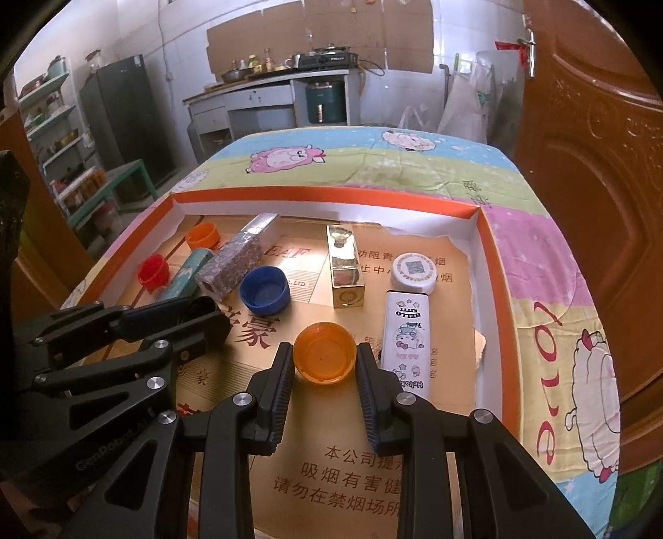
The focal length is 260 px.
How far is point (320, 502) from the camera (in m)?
0.085
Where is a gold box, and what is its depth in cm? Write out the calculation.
Location: (344, 259)
Endpoints: (330, 267), (360, 264)
Apparent span = √((360 - 330)² + (267 - 264)²) = 30 px
True span ≈ 1.8 cm
Depth = focal length × true span / apparent span = 260 × 1.8 / 30 = 15.6 cm
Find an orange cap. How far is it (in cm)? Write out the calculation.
Location: (323, 350)
Endpoints: (324, 321), (324, 384)
Apparent span = 384 - 321 = 63 px
True span ≈ 3.0 cm
Depth = focal length × true span / apparent span = 260 × 3.0 / 63 = 12.4 cm
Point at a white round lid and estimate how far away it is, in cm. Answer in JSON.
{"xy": [413, 270], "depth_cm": 15.0}
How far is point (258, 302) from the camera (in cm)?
15.4
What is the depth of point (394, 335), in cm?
12.3
